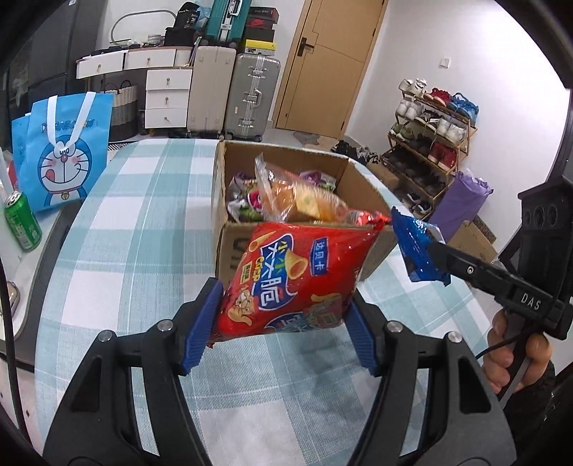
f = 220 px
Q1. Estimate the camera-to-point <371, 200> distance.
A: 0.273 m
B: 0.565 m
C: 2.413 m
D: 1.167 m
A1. A

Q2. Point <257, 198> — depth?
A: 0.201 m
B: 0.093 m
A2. A

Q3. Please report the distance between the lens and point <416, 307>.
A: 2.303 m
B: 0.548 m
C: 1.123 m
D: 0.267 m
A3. D

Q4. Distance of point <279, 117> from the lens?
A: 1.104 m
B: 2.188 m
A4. B

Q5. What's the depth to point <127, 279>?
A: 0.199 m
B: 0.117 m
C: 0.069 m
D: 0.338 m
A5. A

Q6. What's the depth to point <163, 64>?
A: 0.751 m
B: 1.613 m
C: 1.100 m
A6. C

